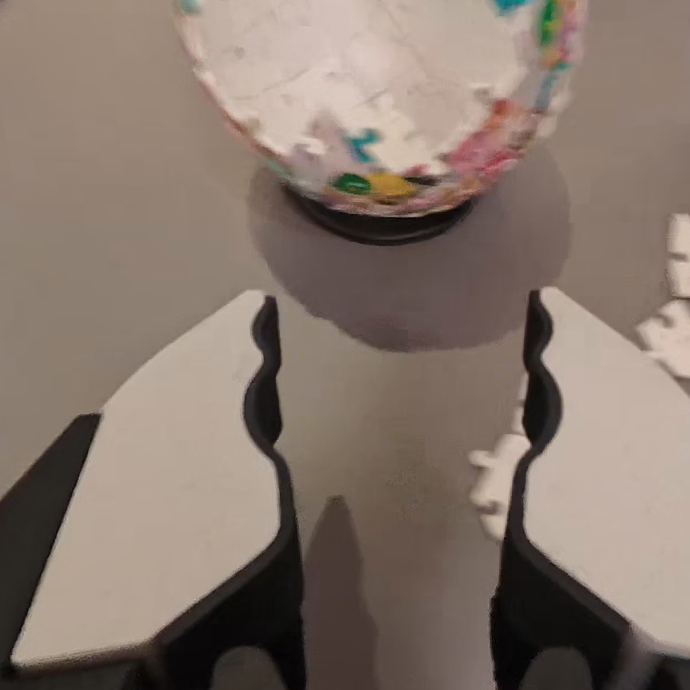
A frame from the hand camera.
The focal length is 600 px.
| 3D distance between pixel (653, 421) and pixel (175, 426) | 7 centimeters |
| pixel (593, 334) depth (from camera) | 10 centimeters |
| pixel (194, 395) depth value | 10 centimeters |
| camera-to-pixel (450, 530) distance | 20 centimeters |
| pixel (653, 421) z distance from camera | 8 centimeters |
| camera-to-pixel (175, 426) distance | 9 centimeters |
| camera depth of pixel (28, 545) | 8 centimeters |
